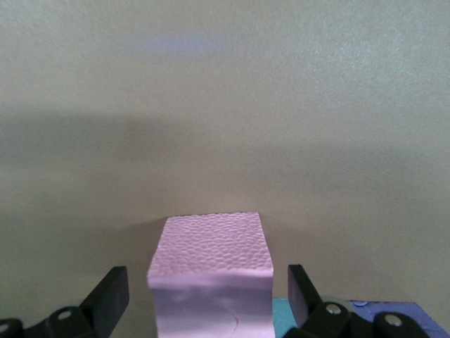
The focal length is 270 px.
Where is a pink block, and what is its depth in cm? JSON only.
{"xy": [209, 277], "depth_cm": 12.5}
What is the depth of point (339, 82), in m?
0.158
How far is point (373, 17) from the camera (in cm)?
14.9
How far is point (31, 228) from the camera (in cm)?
18.4
